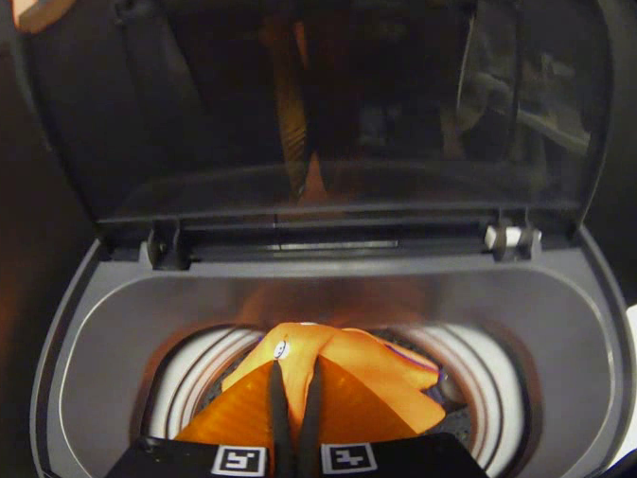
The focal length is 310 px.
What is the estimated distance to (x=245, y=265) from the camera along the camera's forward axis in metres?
0.196

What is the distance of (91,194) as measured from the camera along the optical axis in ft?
0.633

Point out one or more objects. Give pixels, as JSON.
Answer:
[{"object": "grey plastic deck", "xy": [108, 344]}]

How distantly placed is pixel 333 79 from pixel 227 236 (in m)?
0.141

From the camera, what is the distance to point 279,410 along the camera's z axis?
9.6cm

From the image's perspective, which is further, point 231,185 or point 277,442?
point 231,185

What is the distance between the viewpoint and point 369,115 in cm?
16.2

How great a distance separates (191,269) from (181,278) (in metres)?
0.011

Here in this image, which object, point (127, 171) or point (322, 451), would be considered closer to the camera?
point (322, 451)

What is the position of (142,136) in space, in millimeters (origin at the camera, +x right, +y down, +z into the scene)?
(-115, -78, 166)

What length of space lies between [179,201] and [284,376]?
15.3 cm

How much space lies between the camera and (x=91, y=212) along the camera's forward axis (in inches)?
8.02

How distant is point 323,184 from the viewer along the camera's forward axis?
0.193 metres

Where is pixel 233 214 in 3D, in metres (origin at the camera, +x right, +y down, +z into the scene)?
(-0.059, -0.020, 0.207)

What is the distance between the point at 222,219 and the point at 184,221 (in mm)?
31

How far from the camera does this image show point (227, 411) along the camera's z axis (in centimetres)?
9.2

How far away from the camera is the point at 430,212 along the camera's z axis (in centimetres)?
20.4
